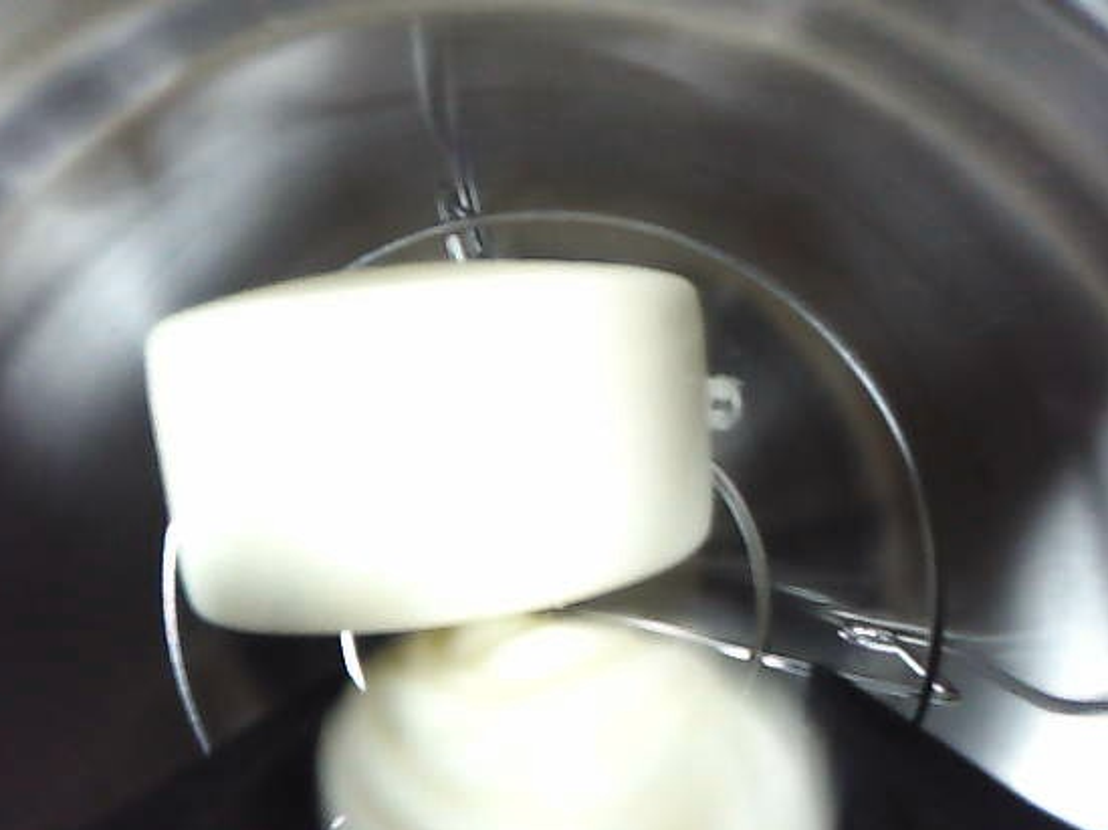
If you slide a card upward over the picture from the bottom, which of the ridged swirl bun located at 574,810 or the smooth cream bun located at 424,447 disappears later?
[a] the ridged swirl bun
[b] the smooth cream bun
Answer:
b
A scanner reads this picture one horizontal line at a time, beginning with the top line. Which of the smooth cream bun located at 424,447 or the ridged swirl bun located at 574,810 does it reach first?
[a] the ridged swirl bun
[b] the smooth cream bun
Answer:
b
